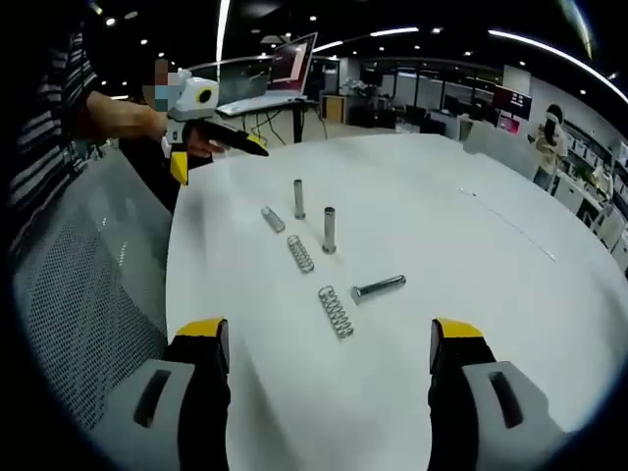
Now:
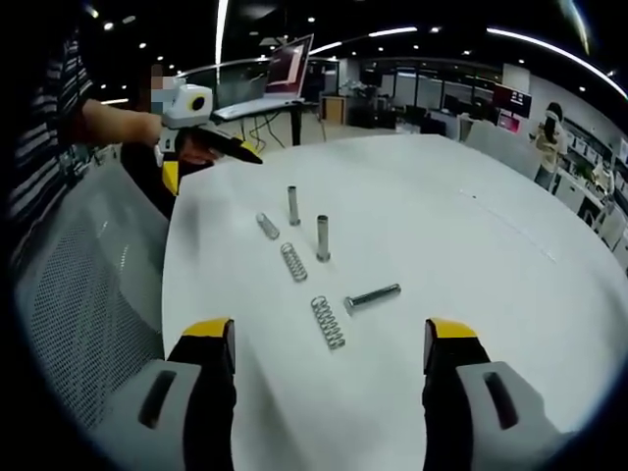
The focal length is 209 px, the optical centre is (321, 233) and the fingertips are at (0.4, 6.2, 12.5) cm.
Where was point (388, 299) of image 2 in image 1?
[394, 289]
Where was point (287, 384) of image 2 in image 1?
[283, 382]
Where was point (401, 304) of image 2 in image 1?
[406, 295]
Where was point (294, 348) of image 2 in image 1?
[302, 338]
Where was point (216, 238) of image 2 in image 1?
[220, 232]
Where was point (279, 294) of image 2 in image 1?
[285, 286]
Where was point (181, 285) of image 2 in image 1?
[185, 277]
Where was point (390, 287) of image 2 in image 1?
[395, 278]
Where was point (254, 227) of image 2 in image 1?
[260, 220]
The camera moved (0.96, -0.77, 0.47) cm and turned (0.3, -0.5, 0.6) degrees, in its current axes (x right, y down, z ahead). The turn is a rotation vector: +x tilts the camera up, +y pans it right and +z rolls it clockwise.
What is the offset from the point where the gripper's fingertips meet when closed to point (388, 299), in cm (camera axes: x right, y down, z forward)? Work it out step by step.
Same point in image 1: (394, 289)
Lens distortion: small
Corrected for the turn = (394, 289) rotated by (-0.3, 0.5, -0.6) degrees = (397, 290)
Disparity in x = 397 − 388 = 9 px, too small to triangulate
Estimated depth ≈ 19.9 cm
Right of the camera ≈ 6.9 cm
Down from the camera ≈ 6.8 cm
From the fingertips = (right, down, depth) − fingertips = (6.9, 6.8, 19.9) − (0.4, 6.2, 12.5) = (6.5, 0.6, 7.4) cm
Between the fingers? no
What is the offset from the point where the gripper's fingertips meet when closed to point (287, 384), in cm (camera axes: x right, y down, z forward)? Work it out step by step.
Same point in image 1: (283, 382)
Lens distortion: too large to triangulate
Estimated depth ≈ 13.5 cm
Right of the camera ≈ -2.7 cm
Down from the camera ≈ 12.3 cm
From the fingertips = (right, down, depth) − fingertips = (-2.7, 12.3, 13.5) − (0.4, 6.2, 12.5) = (-3.1, 6.1, 1.0) cm
Between the fingers? no
